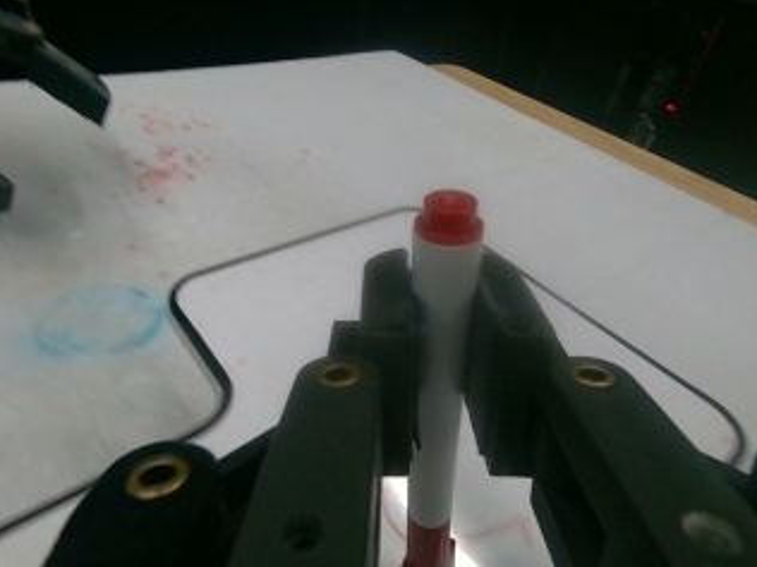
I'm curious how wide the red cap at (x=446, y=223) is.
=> Probably around 0.4 inches.
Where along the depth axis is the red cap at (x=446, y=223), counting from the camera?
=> The camera is 3.3 inches from the red cap at (x=446, y=223).
